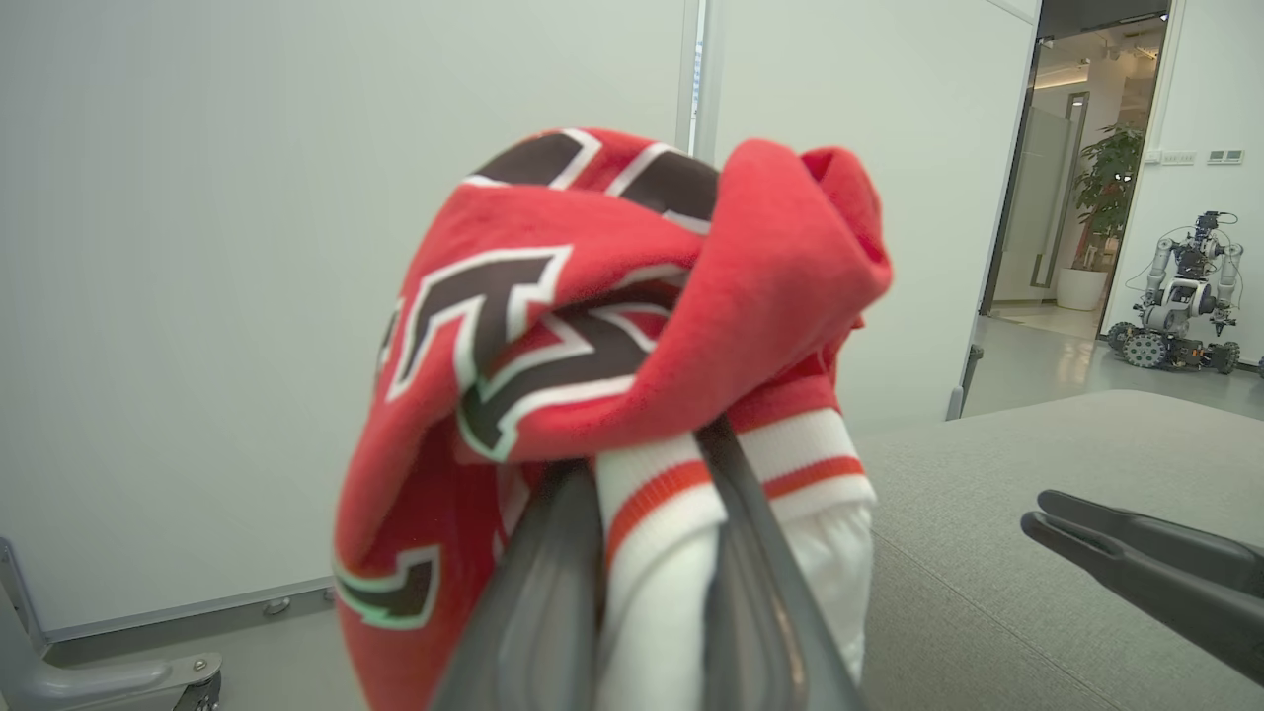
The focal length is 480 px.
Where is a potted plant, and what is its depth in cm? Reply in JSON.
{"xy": [1112, 156], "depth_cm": 371.5}
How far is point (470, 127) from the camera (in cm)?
68.9
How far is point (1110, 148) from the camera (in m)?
3.724
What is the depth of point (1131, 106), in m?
3.570
